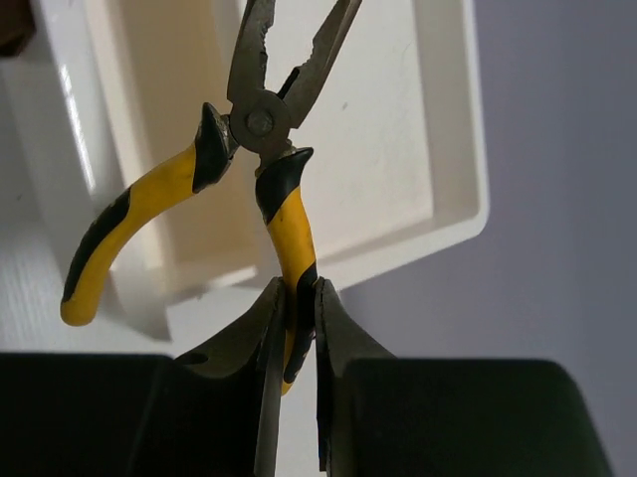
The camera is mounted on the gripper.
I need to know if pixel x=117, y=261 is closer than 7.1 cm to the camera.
no
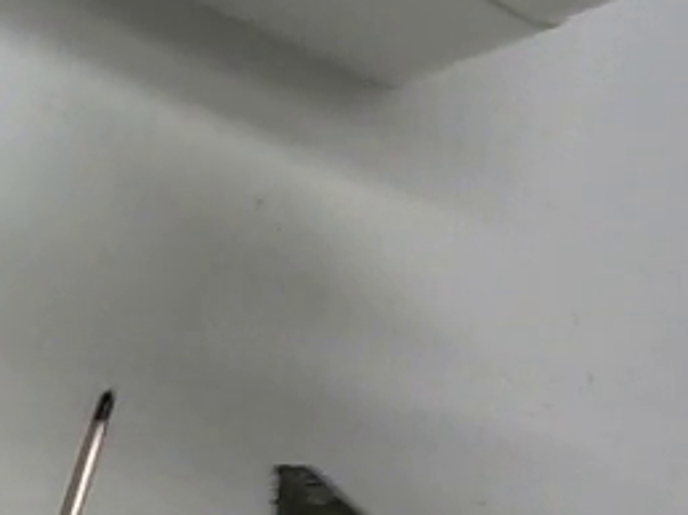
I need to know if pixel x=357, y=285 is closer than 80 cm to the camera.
yes
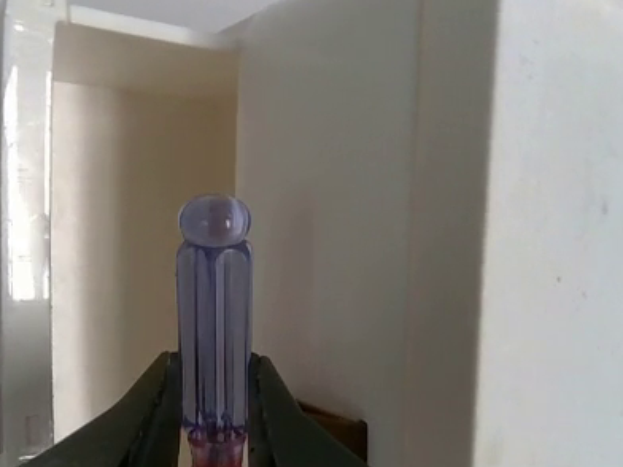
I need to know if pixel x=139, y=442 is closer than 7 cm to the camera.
no
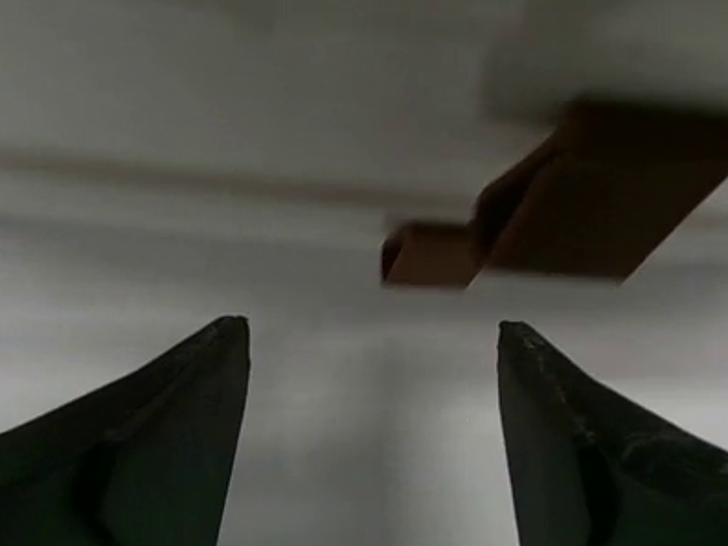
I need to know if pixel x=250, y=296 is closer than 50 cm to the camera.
yes
